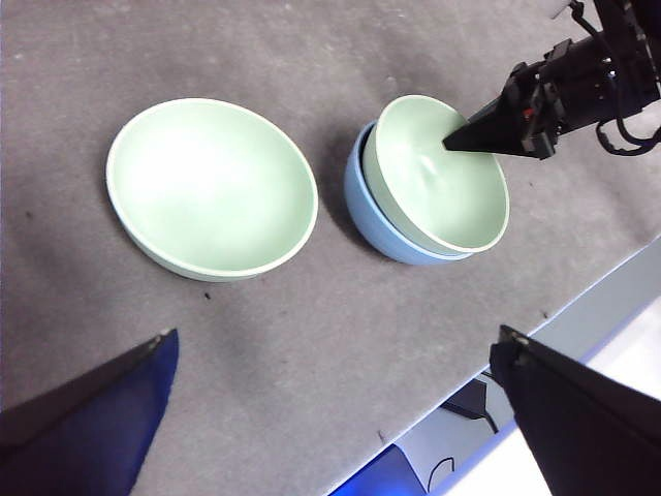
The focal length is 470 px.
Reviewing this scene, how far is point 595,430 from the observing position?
91 mm

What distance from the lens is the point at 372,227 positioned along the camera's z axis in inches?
14.44

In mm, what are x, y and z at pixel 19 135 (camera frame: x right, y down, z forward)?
(-223, -79, 329)

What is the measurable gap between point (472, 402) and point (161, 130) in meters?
1.173

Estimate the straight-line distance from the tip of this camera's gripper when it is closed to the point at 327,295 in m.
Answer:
0.243

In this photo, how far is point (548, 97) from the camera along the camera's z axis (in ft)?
1.167

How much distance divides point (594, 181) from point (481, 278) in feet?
0.883

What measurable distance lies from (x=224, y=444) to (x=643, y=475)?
0.871 ft

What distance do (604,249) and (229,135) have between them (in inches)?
17.55

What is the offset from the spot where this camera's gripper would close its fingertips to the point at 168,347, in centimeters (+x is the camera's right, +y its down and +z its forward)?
(-4.4, -0.1, -1.0)

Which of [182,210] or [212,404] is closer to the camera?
[212,404]

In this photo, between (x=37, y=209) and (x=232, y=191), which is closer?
(x=37, y=209)

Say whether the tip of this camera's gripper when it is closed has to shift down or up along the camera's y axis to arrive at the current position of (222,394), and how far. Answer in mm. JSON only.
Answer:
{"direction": "down", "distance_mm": 69}

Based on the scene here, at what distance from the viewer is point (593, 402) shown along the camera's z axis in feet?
0.297

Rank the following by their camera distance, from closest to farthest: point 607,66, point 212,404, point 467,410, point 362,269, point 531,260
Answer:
point 212,404 → point 607,66 → point 362,269 → point 531,260 → point 467,410

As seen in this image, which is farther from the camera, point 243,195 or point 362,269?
point 362,269

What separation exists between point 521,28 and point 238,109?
0.546 metres

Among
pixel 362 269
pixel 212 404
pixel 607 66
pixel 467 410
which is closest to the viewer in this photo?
pixel 212 404

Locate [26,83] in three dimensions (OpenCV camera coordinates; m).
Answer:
(-0.231, -0.122, 0.347)

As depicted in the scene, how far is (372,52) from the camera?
1.747ft

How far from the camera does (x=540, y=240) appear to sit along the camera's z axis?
50.9 centimetres

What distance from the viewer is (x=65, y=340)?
286mm

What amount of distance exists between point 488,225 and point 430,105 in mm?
118

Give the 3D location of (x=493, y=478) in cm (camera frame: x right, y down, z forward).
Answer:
(12.5, 18.6, 38.1)

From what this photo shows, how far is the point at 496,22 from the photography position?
681 millimetres

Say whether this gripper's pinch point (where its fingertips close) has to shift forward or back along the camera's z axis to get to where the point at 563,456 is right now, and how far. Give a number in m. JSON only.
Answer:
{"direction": "back", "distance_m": 0.031}

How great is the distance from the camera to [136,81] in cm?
38.8
